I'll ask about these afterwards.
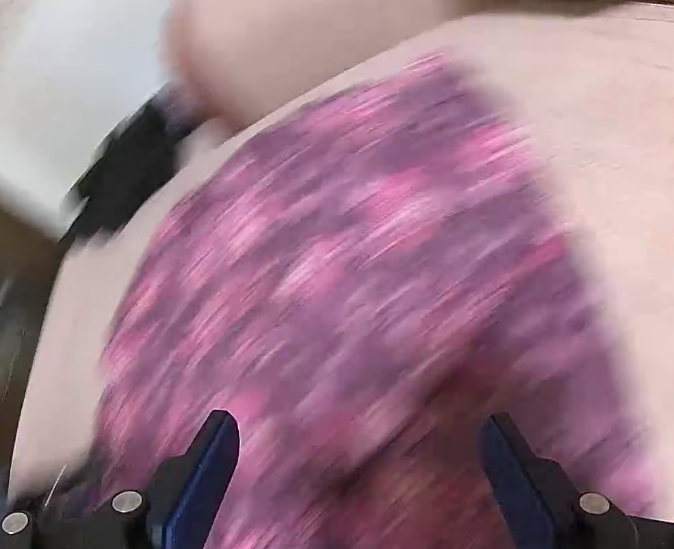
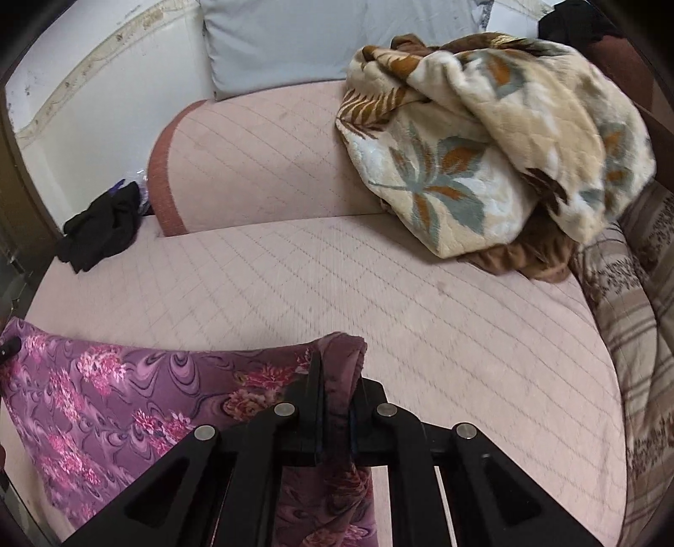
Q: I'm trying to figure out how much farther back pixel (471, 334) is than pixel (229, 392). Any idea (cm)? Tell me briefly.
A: About 7.3cm.
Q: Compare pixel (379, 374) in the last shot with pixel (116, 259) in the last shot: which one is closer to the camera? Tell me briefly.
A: Closer: pixel (379, 374) in the last shot
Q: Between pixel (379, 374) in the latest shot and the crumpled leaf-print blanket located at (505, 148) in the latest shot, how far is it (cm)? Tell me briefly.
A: ~26.5cm
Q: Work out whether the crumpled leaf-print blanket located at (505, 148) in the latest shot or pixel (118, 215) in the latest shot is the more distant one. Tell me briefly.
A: Pixel (118, 215) in the latest shot.
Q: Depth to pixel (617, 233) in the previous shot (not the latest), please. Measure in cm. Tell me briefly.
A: Somewhere near 17.7cm.
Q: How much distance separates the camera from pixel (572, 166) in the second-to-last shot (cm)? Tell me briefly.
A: The depth is 21.1cm.
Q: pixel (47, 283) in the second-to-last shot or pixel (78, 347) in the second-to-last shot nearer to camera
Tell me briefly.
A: pixel (78, 347) in the second-to-last shot
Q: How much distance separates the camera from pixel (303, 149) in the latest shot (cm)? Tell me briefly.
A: Pixel (303, 149) in the latest shot sits about 36.4cm away.
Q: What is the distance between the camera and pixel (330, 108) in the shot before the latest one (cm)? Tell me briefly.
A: Roughly 36.5cm from the viewpoint.
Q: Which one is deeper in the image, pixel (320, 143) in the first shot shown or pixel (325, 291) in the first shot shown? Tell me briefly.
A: Probably pixel (320, 143) in the first shot shown.
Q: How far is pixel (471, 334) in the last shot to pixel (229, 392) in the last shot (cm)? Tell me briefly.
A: About 23.9cm apart.
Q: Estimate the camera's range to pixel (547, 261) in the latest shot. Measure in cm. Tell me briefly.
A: Somewhere near 26.6cm.
